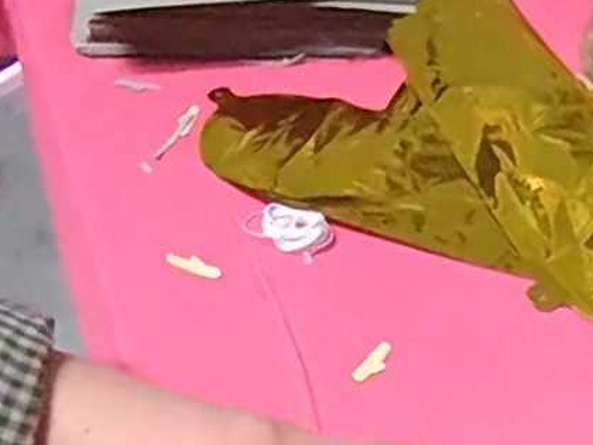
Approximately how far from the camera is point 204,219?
45.3cm

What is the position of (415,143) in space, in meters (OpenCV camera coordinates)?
(0.071, -0.048, 0.519)

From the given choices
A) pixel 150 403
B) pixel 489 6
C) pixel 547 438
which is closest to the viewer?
pixel 150 403

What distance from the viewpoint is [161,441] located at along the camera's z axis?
318 mm

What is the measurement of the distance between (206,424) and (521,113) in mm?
308

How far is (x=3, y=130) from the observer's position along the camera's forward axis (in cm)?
154.9

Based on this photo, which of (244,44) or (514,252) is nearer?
(514,252)

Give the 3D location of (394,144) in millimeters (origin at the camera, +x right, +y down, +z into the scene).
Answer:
(59, -47, 516)

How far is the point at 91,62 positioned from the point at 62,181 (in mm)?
105

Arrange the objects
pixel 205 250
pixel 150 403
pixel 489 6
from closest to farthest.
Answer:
pixel 150 403 → pixel 205 250 → pixel 489 6

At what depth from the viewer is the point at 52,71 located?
1.742 ft

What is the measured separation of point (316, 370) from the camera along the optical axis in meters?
0.405

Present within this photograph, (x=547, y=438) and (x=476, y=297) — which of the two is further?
(x=476, y=297)

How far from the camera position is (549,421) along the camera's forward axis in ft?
1.306

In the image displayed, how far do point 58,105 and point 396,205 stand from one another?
205 millimetres

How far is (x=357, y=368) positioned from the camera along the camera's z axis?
0.406 meters

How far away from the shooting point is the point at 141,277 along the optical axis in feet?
1.416

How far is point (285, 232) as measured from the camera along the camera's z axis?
45.2 centimetres

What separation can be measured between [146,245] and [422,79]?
0.743 feet

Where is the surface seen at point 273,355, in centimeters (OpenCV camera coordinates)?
(-1.1, 6.2, 41.1)

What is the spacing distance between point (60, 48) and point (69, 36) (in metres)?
0.011

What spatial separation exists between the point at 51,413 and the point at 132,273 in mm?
135

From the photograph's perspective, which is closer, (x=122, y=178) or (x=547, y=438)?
(x=547, y=438)
